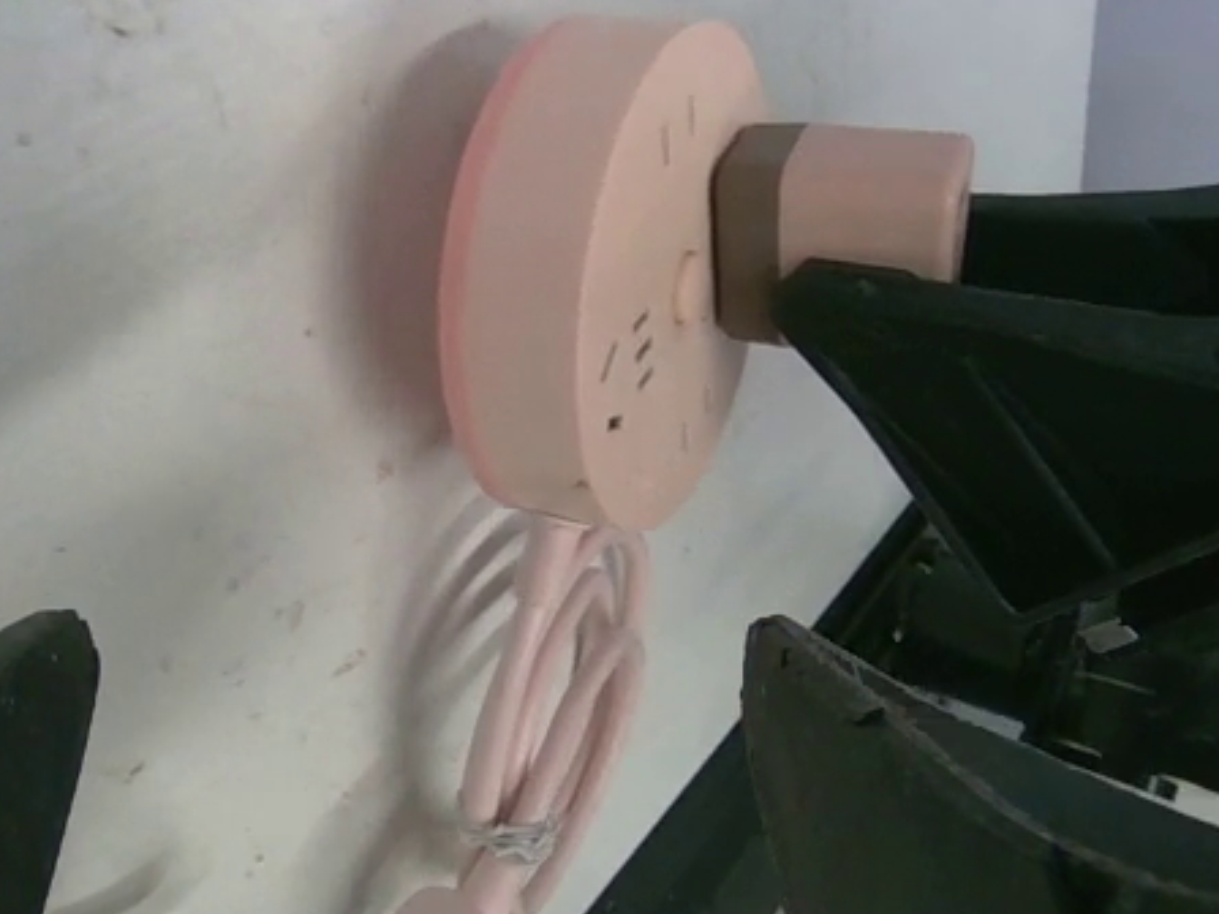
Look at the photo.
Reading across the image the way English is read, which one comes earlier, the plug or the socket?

the socket

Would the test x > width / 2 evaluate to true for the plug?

yes

